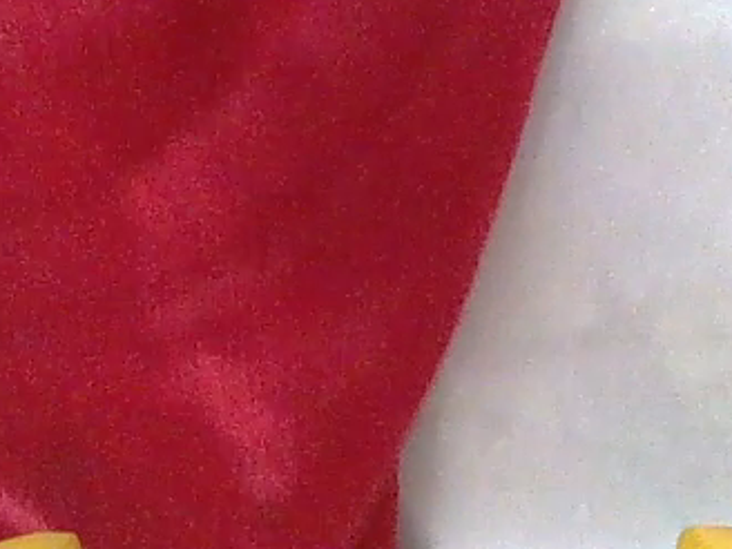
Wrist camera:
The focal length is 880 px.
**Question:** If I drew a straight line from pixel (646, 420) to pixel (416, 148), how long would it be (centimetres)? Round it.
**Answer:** Roughly 6 cm

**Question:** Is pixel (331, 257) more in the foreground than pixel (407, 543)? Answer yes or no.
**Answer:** Yes

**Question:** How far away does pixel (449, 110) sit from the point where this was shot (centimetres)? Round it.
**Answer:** Roughly 15 cm

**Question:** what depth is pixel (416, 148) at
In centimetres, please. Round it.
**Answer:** Roughly 15 cm

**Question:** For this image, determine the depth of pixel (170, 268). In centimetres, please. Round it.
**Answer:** Roughly 15 cm

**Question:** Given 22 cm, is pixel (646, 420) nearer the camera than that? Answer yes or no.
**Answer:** Yes

